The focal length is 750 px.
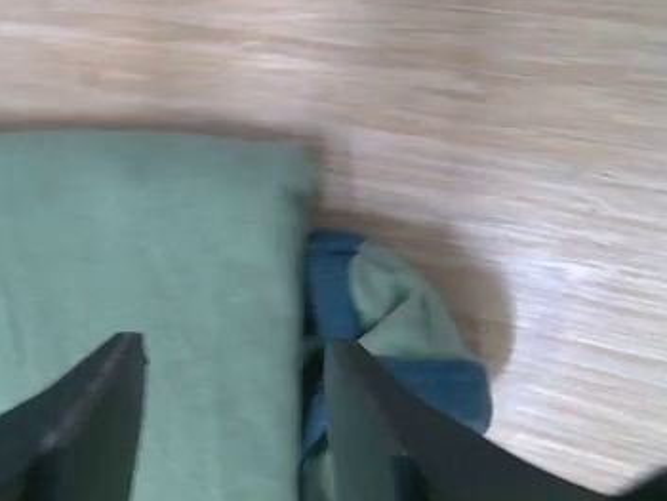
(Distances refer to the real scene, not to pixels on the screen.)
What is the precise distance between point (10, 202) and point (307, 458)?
0.12 meters

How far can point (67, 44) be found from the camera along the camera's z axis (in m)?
0.24

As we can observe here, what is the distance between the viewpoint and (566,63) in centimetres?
19.4

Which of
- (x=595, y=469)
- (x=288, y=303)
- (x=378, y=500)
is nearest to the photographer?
(x=378, y=500)

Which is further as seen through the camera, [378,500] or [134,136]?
[134,136]

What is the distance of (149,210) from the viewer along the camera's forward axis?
0.22m

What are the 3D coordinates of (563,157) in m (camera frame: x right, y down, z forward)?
(0.059, -0.024, 0.203)

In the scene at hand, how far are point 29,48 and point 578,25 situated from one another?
0.17m

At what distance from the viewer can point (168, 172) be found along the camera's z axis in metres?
0.22

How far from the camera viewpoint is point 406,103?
0.21 m

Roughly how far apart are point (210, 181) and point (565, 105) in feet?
0.32

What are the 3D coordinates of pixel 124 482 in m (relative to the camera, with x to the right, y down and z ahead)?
(-0.036, 0.041, 0.126)

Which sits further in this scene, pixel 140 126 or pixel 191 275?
pixel 140 126

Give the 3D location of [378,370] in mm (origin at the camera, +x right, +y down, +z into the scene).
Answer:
(7, 19, 122)

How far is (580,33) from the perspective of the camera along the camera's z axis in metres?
0.19

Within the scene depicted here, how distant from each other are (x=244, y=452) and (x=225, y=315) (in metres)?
0.04

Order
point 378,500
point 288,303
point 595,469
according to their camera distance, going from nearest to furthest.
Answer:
point 378,500 → point 288,303 → point 595,469

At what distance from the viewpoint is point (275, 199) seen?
20.8 centimetres

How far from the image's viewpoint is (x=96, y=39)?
23.4 centimetres

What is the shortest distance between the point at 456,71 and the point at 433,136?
1.9 centimetres

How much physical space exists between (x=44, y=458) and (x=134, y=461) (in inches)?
2.37

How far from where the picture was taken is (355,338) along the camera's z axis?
21.0cm

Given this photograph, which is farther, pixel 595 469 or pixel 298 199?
pixel 595 469
